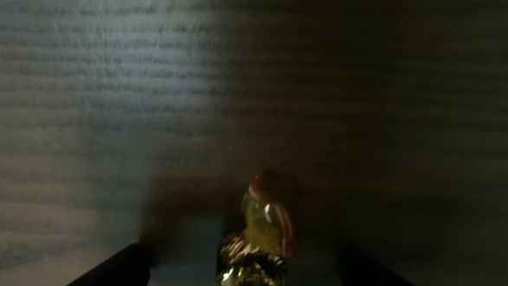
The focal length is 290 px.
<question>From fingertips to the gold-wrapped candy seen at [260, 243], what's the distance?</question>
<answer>0.7 inches</answer>
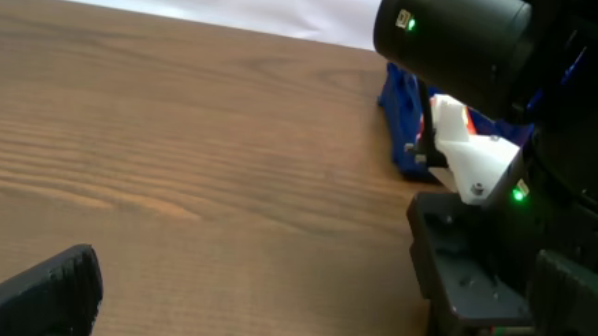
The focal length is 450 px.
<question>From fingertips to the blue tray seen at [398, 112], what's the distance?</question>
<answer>13.3 inches</answer>
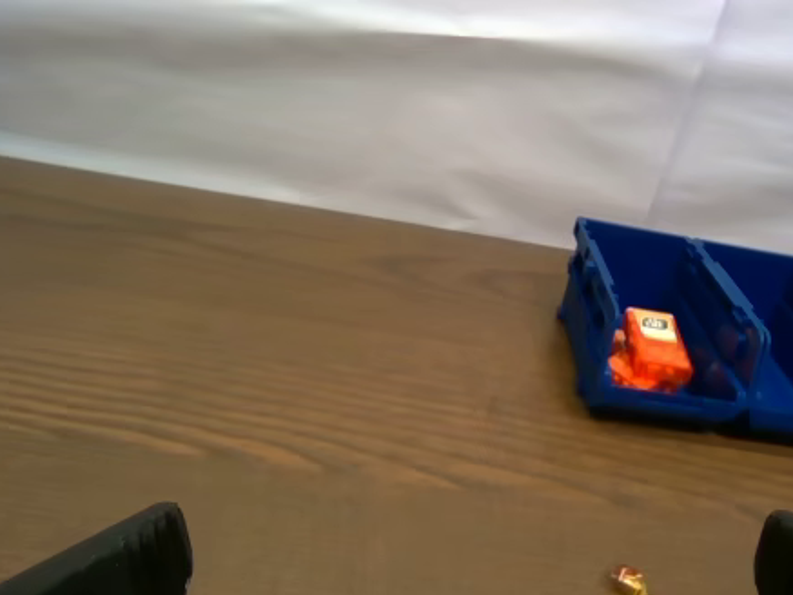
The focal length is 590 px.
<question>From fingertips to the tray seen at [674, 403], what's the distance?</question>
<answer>12.3 inches</answer>
